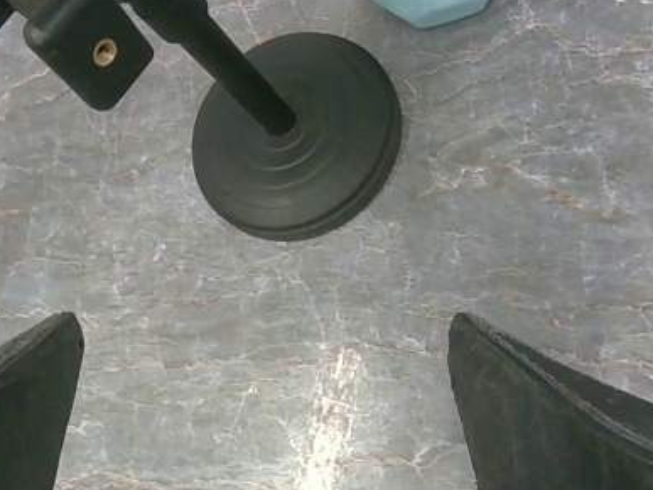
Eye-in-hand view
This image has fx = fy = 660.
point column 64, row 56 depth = 162 mm
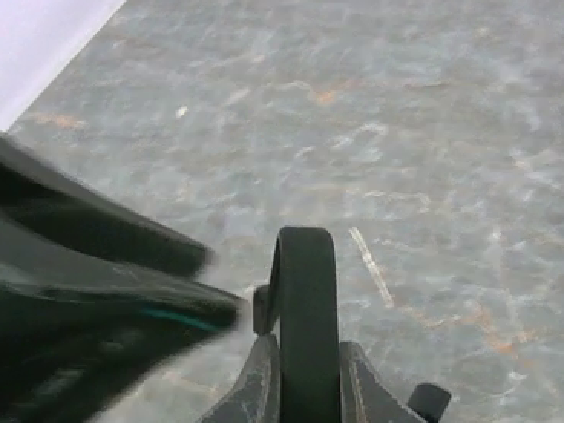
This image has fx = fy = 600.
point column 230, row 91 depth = 546 mm
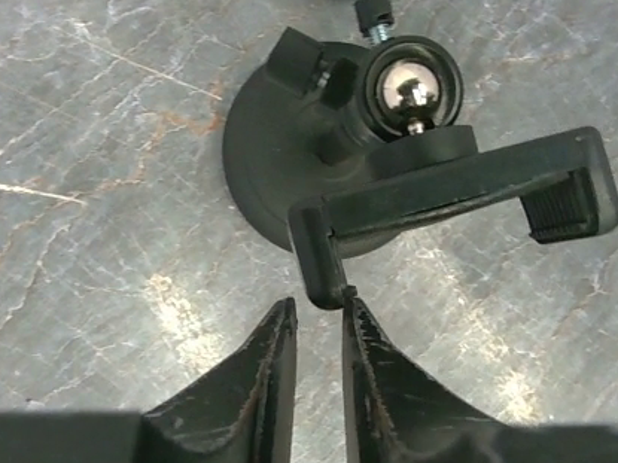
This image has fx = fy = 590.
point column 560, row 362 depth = 325 mm
